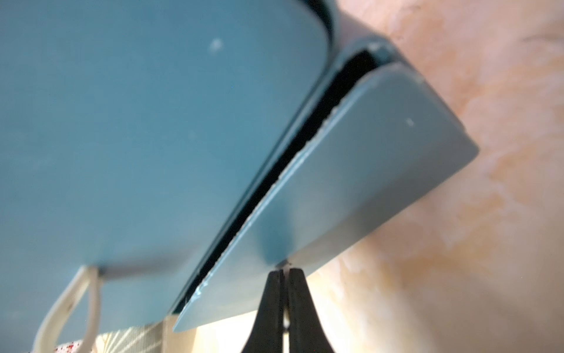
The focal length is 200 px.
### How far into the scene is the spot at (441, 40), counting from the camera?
0.093 m or so.

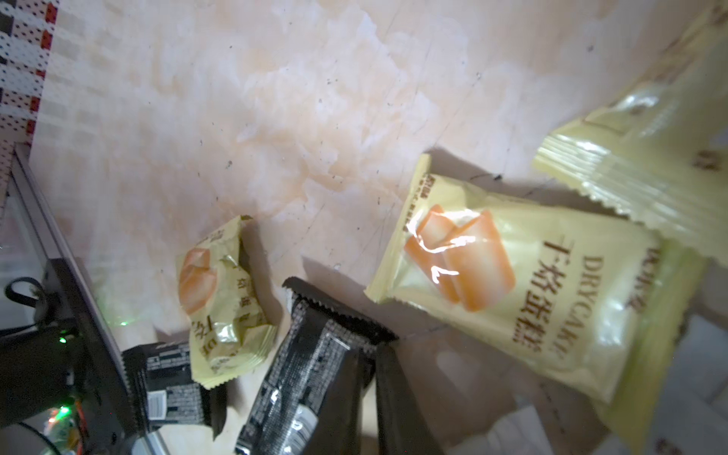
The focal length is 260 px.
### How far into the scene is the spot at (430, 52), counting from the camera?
0.099 m or so.

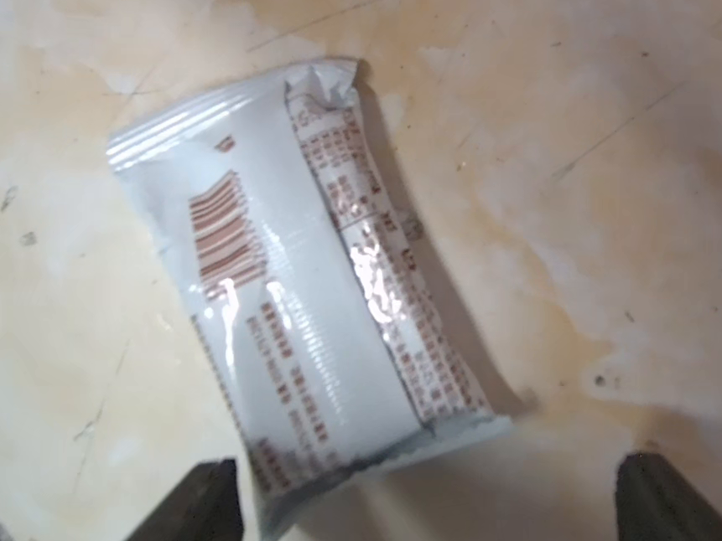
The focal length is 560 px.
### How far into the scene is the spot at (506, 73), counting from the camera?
0.112 m or so.

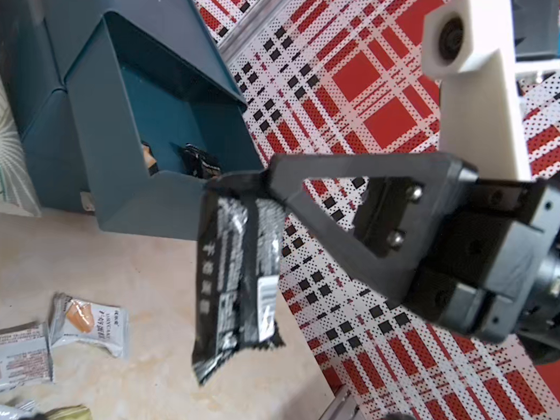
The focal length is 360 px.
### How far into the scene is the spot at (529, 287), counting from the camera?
0.159 m or so.

